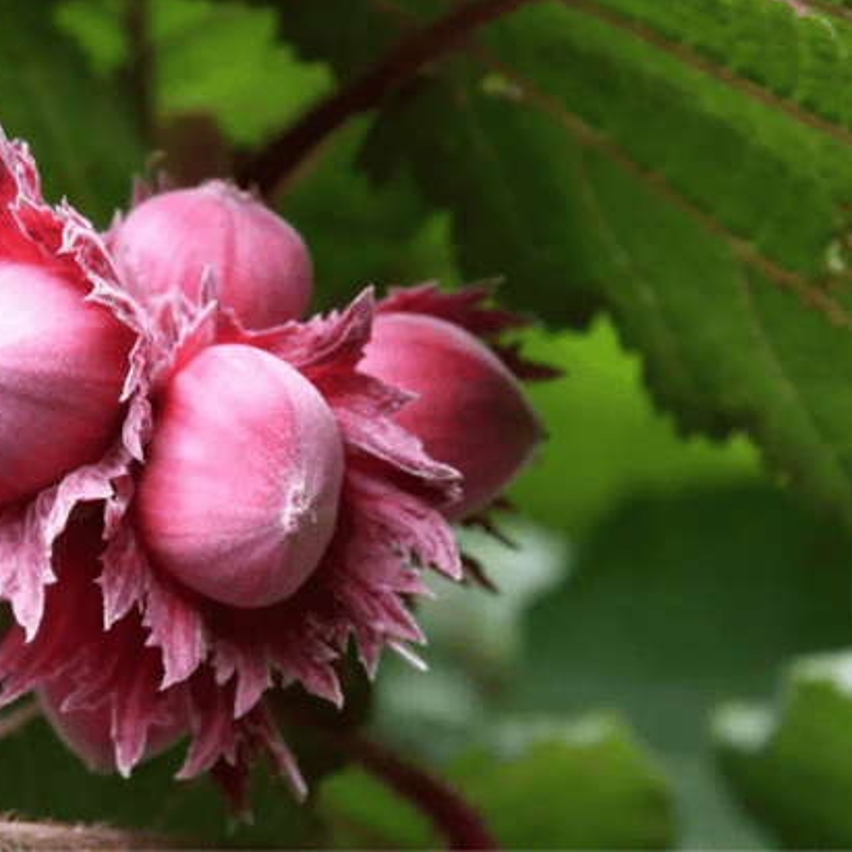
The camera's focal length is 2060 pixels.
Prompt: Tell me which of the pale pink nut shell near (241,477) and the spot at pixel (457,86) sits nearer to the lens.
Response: The pale pink nut shell near (241,477)

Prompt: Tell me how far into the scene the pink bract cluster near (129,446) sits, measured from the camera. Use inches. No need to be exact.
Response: About 6 in

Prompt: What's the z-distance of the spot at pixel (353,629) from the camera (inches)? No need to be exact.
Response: About 6 in

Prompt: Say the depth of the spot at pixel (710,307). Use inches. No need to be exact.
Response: About 7 in

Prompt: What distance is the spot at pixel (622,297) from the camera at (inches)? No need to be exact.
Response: About 8 in

